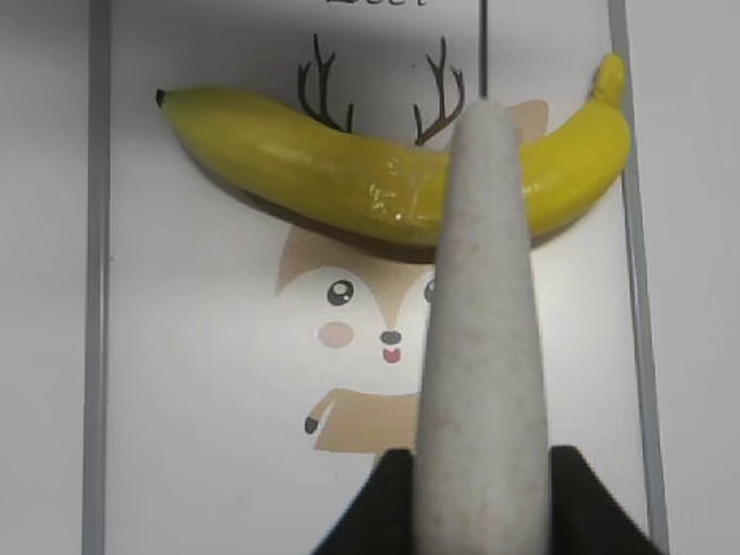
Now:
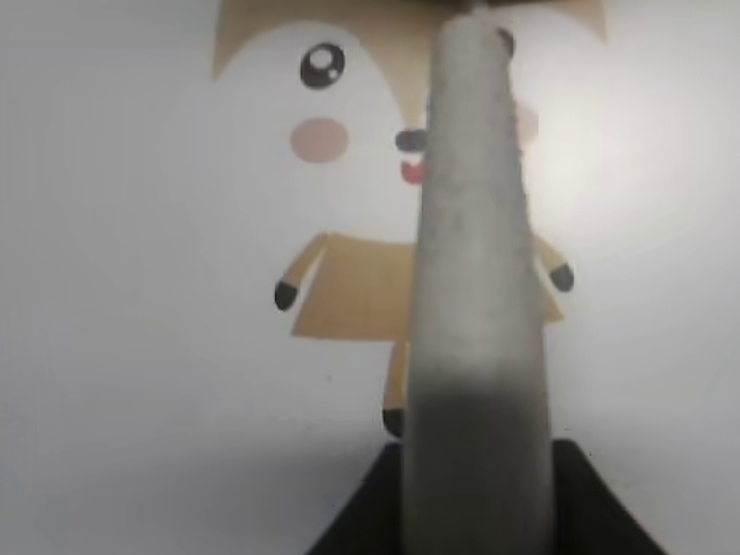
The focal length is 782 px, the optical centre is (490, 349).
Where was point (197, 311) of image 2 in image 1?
[253, 433]
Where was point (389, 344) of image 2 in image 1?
[373, 454]
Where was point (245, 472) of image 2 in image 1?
[278, 535]
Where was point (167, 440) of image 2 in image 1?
[227, 515]
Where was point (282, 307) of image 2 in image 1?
[308, 432]
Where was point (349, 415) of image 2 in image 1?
[347, 497]
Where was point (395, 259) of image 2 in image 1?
[378, 405]
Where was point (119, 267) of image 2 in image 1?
[203, 406]
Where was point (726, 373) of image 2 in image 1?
hidden
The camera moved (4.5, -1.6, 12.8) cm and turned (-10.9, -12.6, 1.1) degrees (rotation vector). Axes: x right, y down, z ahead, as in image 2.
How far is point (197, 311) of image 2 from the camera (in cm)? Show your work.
Match in image 1: (253, 433)
Lens distortion: small
Without the rotation = (253, 433) rotated by (10.9, 12.6, -1.1) degrees = (433, 286)
Disparity in x = 433 - 197 = 236 px
Pixels from centre = 433 - 490 = -57 px
Depth = (focal length × move right - pixels from centre × move ahead) / disparity = (782 × 4.5 - (-57) × 12.8) / 236 = (3519 - (-729.6)) / 236 = 4248.6 / 236 = 18.0 cm
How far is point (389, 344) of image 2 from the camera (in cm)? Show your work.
Match in image 1: (373, 454)
Lens distortion: small
Without the rotation = (373, 454) rotated by (10.9, 12.6, -1.1) degrees = (547, 304)
Disparity in x = 547 - 389 = 158 px
Pixels from centre = 547 - 490 = 57 px
Depth = (focal length × move right - pixels from centre × move ahead) / disparity = (782 × 4.5 - 57 × 12.8) / 158 = (3519 - 729.6) / 158 = 2789.4 / 158 = 17.7 cm
